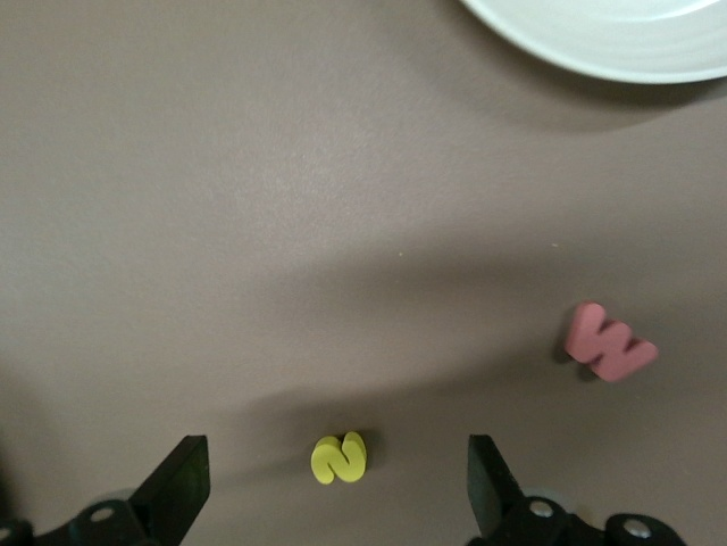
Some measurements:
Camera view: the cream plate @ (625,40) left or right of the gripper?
Pretty sure it's right.
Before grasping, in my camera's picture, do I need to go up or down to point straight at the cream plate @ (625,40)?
The gripper should go up.
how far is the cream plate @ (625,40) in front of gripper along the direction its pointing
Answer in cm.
About 1.2 centimeters along the axis.
